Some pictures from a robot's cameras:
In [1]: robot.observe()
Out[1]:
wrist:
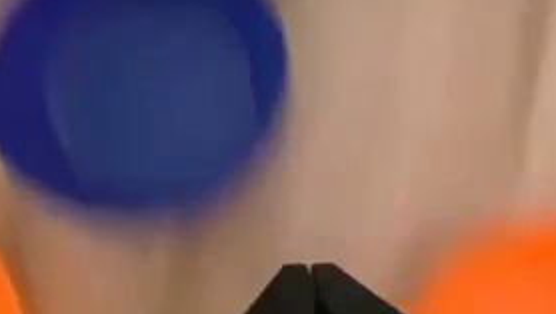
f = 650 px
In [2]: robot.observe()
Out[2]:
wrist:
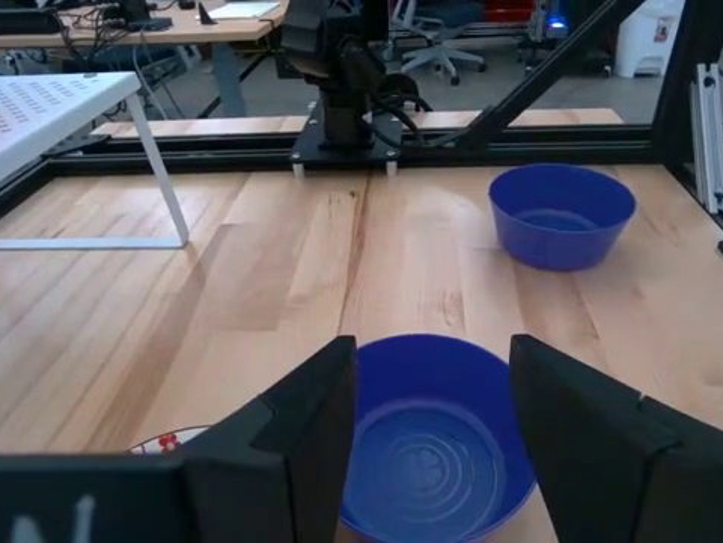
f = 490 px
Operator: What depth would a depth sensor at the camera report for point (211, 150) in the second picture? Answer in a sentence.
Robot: Point (211, 150) in the second picture sits about 628 millimeters away.
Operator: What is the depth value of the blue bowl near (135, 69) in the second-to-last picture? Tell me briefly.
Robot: Looks like 289 millimeters.
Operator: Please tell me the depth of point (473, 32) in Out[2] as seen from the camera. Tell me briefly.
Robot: Maybe 3972 millimeters.
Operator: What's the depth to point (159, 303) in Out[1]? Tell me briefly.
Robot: 276 millimeters or so.
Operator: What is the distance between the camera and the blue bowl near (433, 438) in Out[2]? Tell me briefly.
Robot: Roughly 278 millimeters.
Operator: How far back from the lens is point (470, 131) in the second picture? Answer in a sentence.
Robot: It's roughly 541 millimeters from the lens.
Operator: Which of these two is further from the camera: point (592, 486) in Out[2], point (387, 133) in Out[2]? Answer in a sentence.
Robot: I think point (387, 133) in Out[2].
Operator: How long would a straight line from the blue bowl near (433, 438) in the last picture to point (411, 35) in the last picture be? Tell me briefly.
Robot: approx 4025 millimeters
